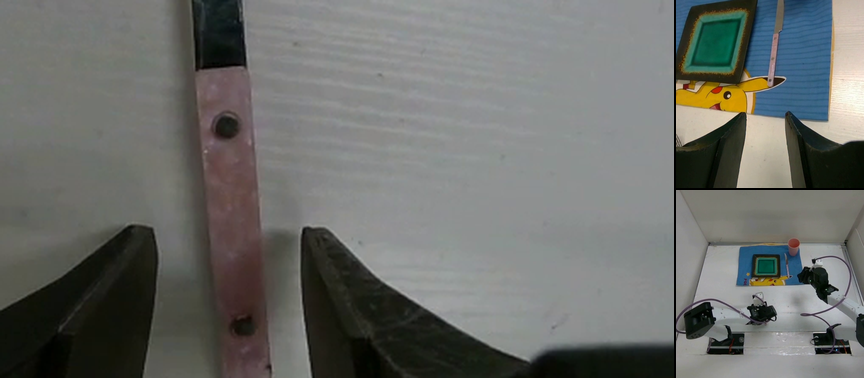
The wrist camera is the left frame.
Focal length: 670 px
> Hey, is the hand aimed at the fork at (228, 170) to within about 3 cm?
Yes.
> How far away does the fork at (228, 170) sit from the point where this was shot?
14.3 cm from the camera.
